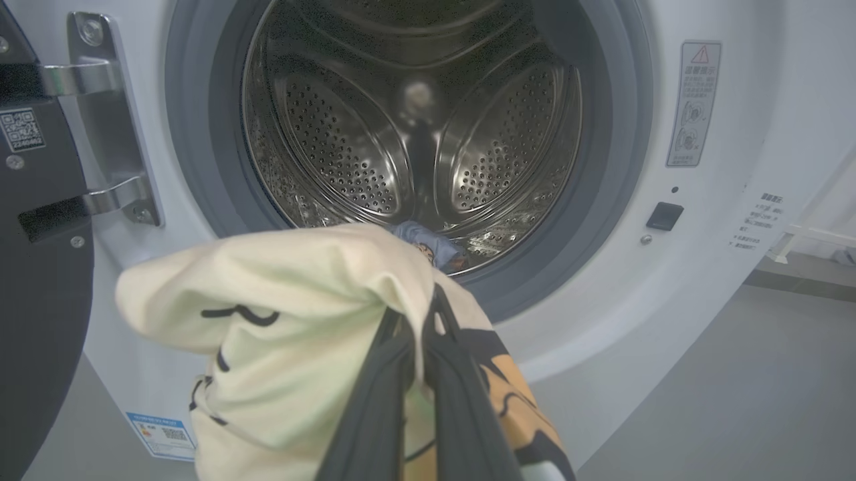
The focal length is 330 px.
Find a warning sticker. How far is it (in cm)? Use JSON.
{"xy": [695, 100], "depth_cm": 20.8}
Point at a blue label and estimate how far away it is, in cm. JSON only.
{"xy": [161, 428], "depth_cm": 37.2}
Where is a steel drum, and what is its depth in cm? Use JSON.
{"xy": [414, 120], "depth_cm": 48.8}
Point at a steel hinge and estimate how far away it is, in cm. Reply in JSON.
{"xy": [101, 120], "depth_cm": 19.9}
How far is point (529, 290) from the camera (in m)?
0.290
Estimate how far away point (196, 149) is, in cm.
21.9
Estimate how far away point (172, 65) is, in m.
0.191
